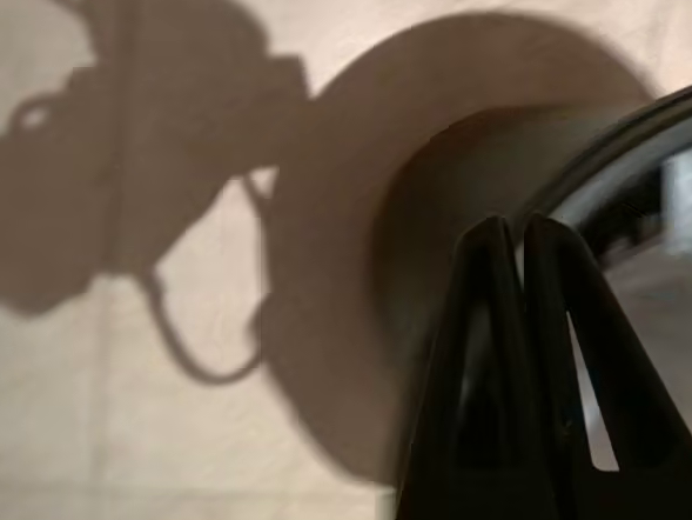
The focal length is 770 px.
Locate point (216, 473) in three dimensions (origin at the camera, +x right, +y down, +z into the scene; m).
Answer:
(-0.079, 0.134, 0.491)

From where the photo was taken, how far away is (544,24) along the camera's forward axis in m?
0.432

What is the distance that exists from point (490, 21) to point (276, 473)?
1.002 feet

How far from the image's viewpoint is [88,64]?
43.0 centimetres

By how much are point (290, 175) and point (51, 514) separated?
0.254m

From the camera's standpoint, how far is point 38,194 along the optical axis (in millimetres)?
443

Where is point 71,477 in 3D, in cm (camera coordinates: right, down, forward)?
(-16.3, 13.1, 48.4)

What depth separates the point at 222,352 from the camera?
1.551 ft

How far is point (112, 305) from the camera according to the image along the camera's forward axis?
461mm

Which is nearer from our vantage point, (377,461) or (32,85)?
(32,85)

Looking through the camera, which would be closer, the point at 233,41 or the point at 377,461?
the point at 233,41

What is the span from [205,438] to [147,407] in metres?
0.039

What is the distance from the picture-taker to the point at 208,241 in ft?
1.496

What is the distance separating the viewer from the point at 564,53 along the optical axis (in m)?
0.438

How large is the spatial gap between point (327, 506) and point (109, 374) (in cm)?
16.0

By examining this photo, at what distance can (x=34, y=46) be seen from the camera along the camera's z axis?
1.399 ft

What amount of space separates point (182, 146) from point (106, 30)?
7.0 centimetres

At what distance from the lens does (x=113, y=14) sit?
42.6 cm

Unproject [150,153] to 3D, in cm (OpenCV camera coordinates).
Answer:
(-10.6, -5.9, 44.3)

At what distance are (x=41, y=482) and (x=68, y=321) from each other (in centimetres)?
10.3

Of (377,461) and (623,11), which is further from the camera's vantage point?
(377,461)
